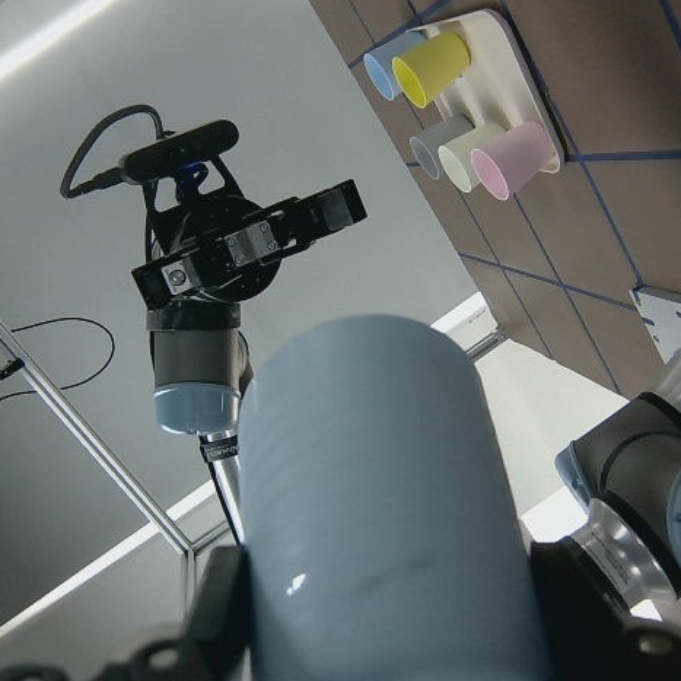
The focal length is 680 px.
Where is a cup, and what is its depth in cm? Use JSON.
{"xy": [427, 69], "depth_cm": 89.7}
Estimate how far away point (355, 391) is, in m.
0.151
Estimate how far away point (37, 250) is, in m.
2.142
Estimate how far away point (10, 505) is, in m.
2.481
